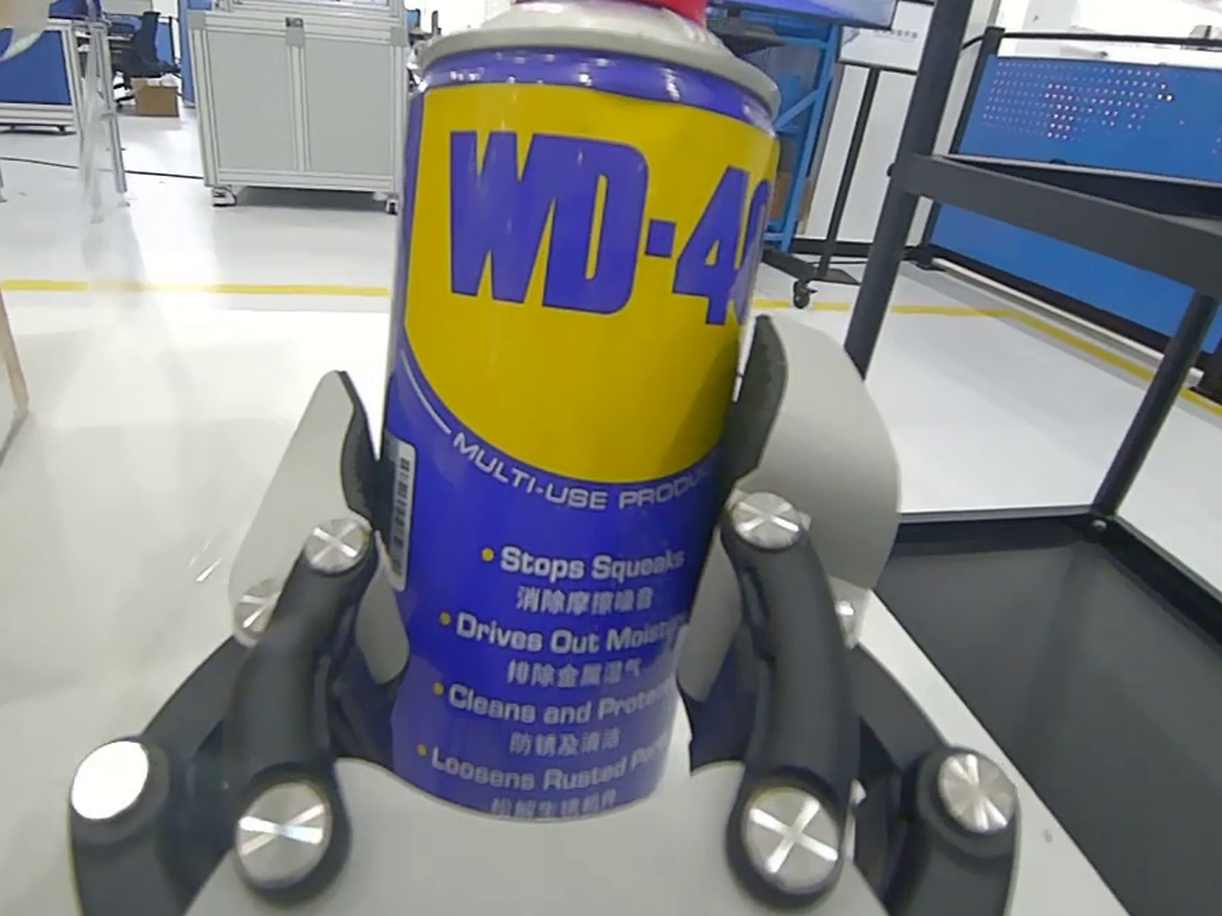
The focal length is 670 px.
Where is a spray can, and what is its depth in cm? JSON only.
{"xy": [591, 148], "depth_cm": 8.3}
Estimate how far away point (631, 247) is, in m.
0.085
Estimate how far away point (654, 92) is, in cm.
8.2
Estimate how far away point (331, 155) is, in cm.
348.9
